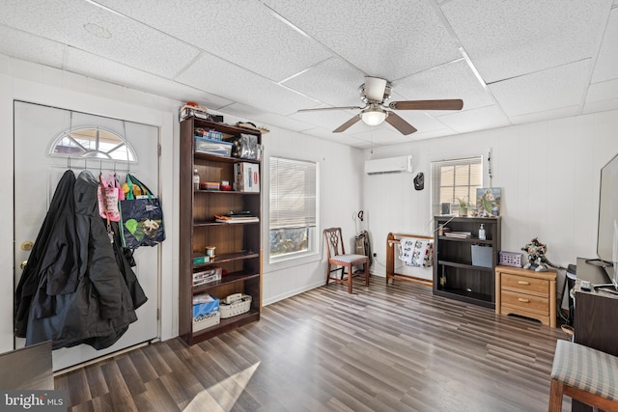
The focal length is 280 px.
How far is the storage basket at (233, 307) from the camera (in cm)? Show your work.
Edge pixels: (219, 309), (252, 301)
Real span ≈ 38.8 cm
Span in pixels = √((252 − 219)² + (309 − 301)²) = 34 px
Distance = focal length × real span ÷ span in pixels = 280 × 38.8 ÷ 34 = 319.5 cm
